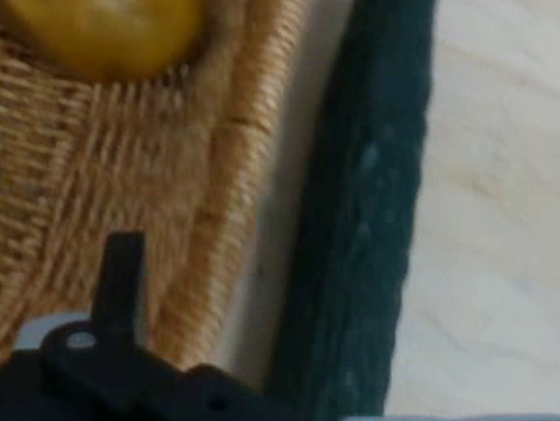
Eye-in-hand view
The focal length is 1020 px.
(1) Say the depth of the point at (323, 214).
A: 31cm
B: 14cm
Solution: A
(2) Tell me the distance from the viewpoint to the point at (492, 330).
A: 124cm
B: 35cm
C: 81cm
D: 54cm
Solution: B
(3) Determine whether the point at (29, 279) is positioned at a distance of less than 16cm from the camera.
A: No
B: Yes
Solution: A
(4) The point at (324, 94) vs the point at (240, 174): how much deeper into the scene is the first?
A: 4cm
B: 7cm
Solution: B
